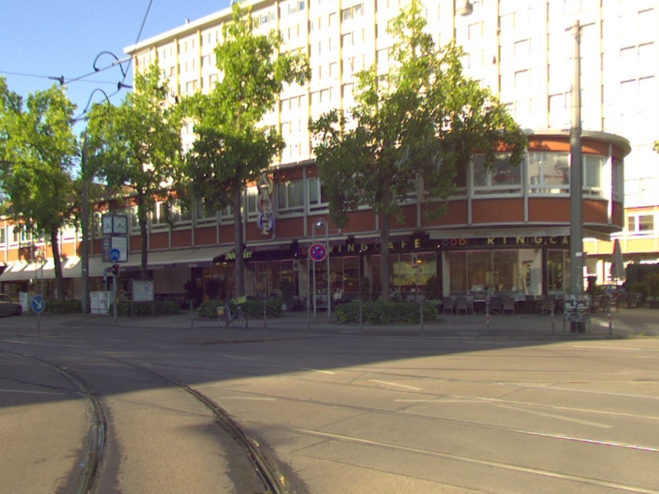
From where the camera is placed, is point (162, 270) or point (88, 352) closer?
point (88, 352)

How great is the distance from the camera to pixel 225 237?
38857 millimetres

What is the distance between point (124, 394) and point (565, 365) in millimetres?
8273

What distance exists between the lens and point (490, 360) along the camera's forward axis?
13955 mm

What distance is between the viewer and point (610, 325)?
1028 inches

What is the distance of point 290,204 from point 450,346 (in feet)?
65.4

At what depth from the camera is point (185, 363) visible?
536 inches

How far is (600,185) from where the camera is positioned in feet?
105

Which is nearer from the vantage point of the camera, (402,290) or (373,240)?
(373,240)

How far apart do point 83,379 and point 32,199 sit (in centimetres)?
3703

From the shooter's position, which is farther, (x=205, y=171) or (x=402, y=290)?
(x=402, y=290)

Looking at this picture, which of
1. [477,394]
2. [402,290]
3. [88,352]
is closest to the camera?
[477,394]

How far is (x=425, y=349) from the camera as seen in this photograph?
1675 centimetres

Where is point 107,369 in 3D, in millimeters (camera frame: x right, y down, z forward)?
(-4586, 2436, 12963)

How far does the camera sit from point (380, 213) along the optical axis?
28.0m

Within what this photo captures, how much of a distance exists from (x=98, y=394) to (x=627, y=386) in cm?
782

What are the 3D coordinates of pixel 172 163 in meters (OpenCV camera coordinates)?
(-8.86, -4.59, 36.43)

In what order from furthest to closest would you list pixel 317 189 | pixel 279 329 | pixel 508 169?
1. pixel 317 189
2. pixel 508 169
3. pixel 279 329

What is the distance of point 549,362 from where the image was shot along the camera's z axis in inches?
526

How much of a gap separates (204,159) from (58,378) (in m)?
21.5

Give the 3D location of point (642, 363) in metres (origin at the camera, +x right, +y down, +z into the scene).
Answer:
(5.89, 2.16, 13.06)

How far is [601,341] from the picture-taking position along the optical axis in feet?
64.8

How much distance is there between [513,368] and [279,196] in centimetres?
2562
